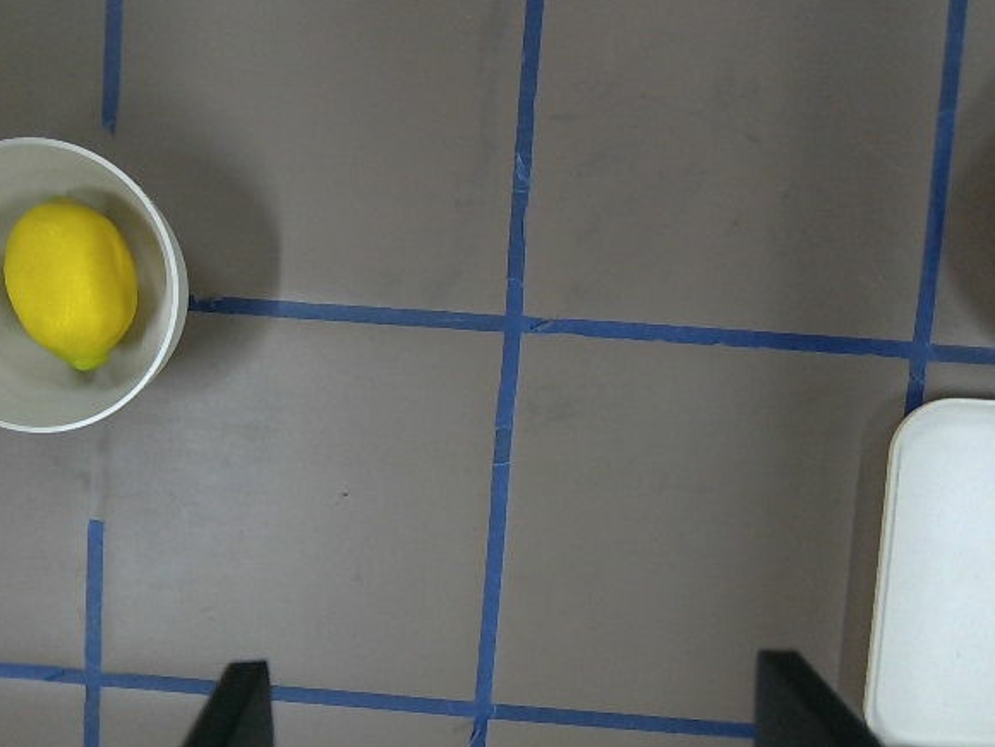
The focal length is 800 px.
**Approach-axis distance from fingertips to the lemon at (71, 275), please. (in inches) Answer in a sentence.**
The gripper's remaining advance to be level with the lemon at (71, 275) is 10.6in.

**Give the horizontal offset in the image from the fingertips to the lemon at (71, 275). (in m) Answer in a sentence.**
The lateral move that lines the hand up with the lemon at (71, 275) is 0.212m to the left.

